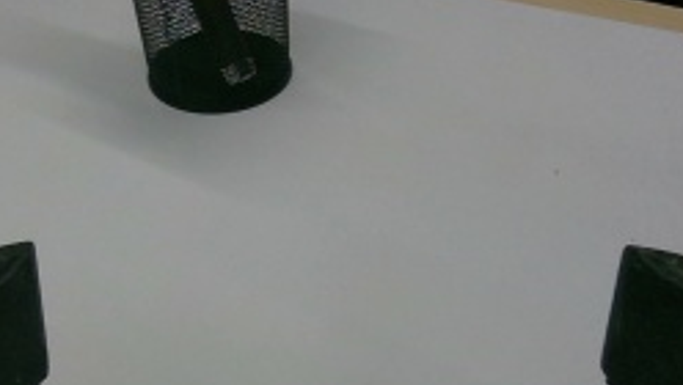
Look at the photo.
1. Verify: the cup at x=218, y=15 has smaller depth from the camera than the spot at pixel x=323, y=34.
yep
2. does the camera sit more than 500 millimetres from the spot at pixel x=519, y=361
nope
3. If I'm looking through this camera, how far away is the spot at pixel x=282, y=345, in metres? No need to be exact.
0.21 metres
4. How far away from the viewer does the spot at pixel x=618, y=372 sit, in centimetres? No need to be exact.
9 centimetres
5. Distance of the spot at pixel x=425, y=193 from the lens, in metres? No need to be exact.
0.28 metres
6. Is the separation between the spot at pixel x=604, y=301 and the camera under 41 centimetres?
yep
